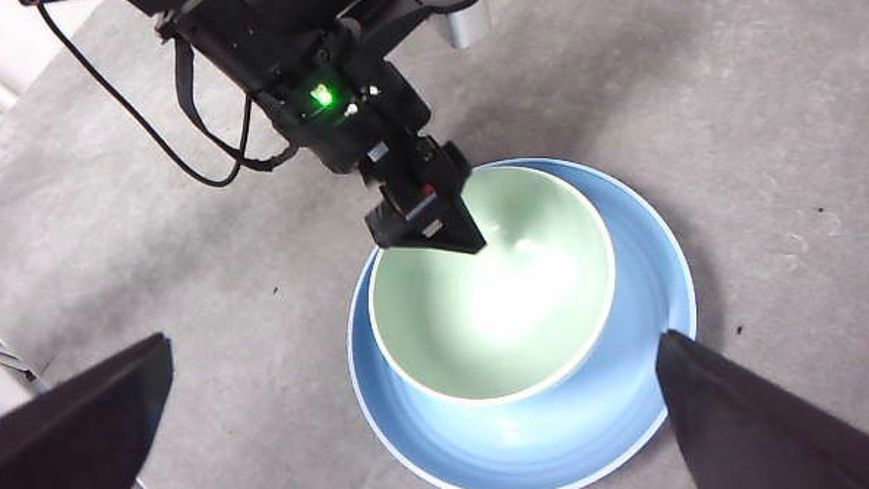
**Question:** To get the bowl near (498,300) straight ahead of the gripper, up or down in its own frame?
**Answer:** Down.

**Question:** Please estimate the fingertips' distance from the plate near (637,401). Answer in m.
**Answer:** 0.251m.

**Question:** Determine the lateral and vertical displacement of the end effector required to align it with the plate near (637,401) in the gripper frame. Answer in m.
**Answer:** 0.112m to the right; 0.147m down.

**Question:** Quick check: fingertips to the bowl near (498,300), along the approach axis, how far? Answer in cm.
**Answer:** 24.2cm.

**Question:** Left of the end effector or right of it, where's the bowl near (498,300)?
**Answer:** Right.

